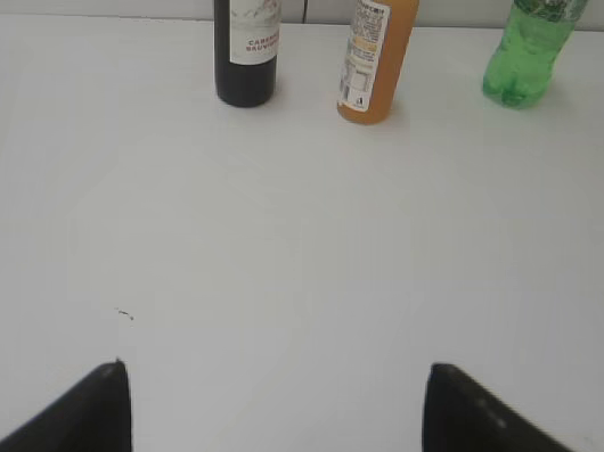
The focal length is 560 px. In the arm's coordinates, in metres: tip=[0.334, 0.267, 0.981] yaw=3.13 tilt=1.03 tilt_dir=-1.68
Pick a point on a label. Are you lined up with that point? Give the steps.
Label: pixel (369, 25)
Going straight down, the gripper lands: below the picture
Error right in the picture ≈ 0.097 m
Error up in the picture ≈ 0.381 m
Picture right, in the arm's axes = (cos(yaw), sin(yaw)) = (cos(3.13), sin(3.13)) = (-1.000, 0.012)
Picture up, in the arm's axes = (-sin(yaw), cos(yaw)) = (-0.012, -1.000)
Move = error right * picture right + error up * picture up = 0.097 * (-1.000, 0.012) + 0.381 * (-0.012, -1.000) = (-0.102, -0.380) m
Goal = tip + move = (0.334, 0.267) + (-0.102, -0.380) = (0.232, -0.113) m
Length of the move = sqrt((-0.102)^2 + (-0.380)^2) = 0.393 m
Lined up (within 0.02 m)? 0.393 >= 0.02, so no
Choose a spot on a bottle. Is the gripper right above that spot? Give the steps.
Bottle: pixel (245, 23)
Going straight down, the gripper lands: below the picture
Error right in the picture ≈ -0.003 m
Error up in the picture ≈ 0.394 m
Picture right, in the arm's axes = (cos(yaw), sin(yaw)) = (cos(3.13), sin(3.13)) = (-1.000, 0.012)
Picture up, in the arm's axes = (-sin(yaw), cos(yaw)) = (-0.012, -1.000)
Move = error right * picture right + error up * picture up = -0.003 * (-1.000, 0.012) + 0.394 * (-0.012, -1.000) = (-0.002, -0.394) m
Goal = tip + move = (0.334, 0.267) + (-0.002, -0.394) = (0.332, -0.127) m
Length of the move = sqrt((-0.002)^2 + (-0.394)^2) = 0.394 m
Lined up (within 0.02 m)? 0.394 >= 0.02, so no
